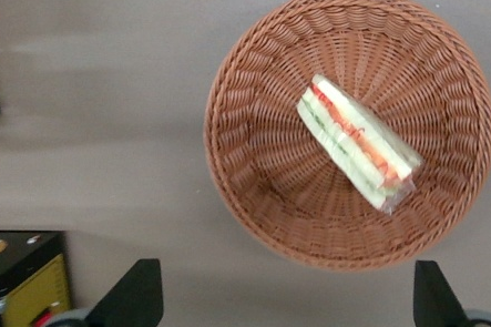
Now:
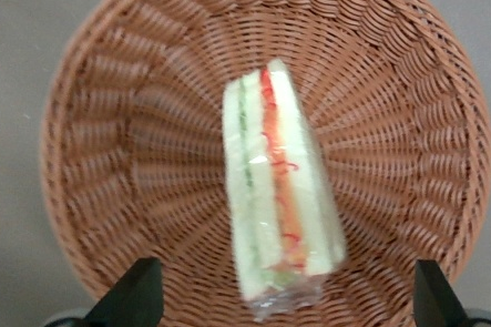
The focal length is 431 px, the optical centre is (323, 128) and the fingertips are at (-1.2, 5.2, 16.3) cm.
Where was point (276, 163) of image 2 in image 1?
[351, 133]
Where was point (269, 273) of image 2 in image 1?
[382, 189]
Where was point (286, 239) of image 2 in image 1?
[380, 168]
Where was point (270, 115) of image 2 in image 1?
[332, 109]
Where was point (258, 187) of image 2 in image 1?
[350, 151]
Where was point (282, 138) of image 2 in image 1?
[346, 118]
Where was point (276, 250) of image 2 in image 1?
[378, 176]
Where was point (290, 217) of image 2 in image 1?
[376, 156]
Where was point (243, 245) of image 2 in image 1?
[360, 183]
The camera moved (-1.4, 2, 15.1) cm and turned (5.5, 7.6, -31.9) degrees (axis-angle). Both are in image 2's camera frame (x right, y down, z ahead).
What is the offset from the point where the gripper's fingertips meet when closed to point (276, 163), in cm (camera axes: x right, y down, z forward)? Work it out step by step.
Same point in image 1: (351, 133)
Lens distortion: small
Corrected for the turn = (351, 133) rotated by (-5.5, -7.6, 31.9) degrees = (278, 171)
Parallax in y = 171 - 163 = 8 px, too small to triangulate
Depth by eye ~ 24.1 cm
Right of the camera = (x - centre x) * depth / focal length = (276 - 323) * 24.1 / 431 = -2.6 cm
Down from the camera = (y - centre y) * depth / focal length = (163 - 128) * 24.1 / 431 = 2.0 cm
From the fingertips = (right, down, depth) - fingertips = (-2.6, 2.0, 24.1) - (-1.2, 5.2, 16.3) = (-1.4, -3.2, 7.8) cm
If I closed now, would that point be between the fingertips? no
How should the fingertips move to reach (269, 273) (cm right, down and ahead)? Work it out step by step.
Same point in image 1: (382, 189)
Lens distortion: small
Corrected for the turn = (382, 189) rotated by (-5.5, -7.6, 31.9) degrees = (275, 236)
Parallax in y = 236 - 273 = -37 px
Pixels from centre = 236 - 128 = 108 px
Depth = (focal length * move down - pixels from centre * move ahead) / parallax = (431 * 2 - 108 * 15.1) / (-37) = (862 - 1630.8) / (-37) = -768.8 / (-37) = 20.8 cm
Right of the camera = (x - centre x) * depth / focal length = (269 - 323) * 20.8 / 431 = -2.6 cm
Down from the camera = (y - centre y) * depth / focal length = (273 - 128) * 20.8 / 431 = 7.0 cm
From the fingertips = (right, down, depth) - fingertips = (-2.6, 7.0, 20.8) - (-1.2, 5.2, 16.3) = (-1.4, 1.8, 4.5) cm
If I closed now, would that point be between the fingertips? no
